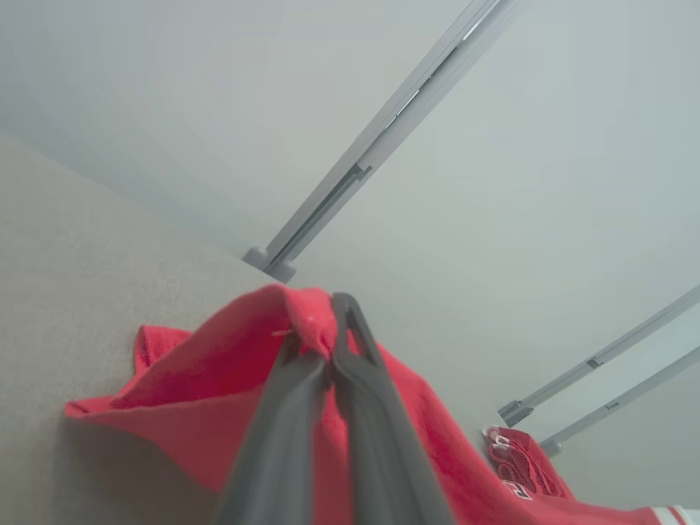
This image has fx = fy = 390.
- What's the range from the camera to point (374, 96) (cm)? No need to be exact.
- approximately 68 centimetres
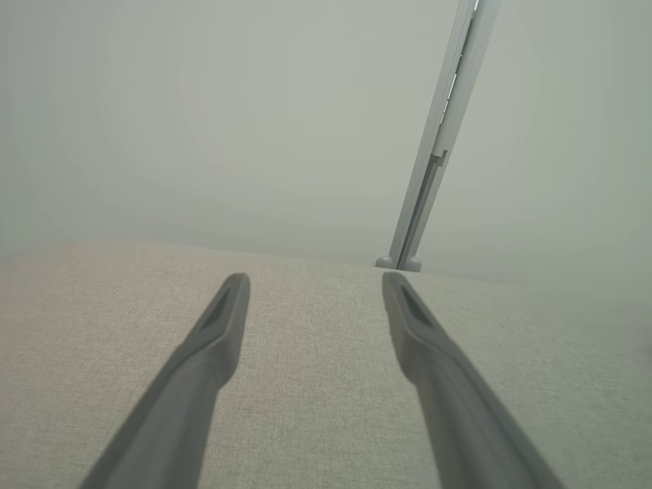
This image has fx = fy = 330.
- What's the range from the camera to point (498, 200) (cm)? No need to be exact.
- approximately 78 centimetres
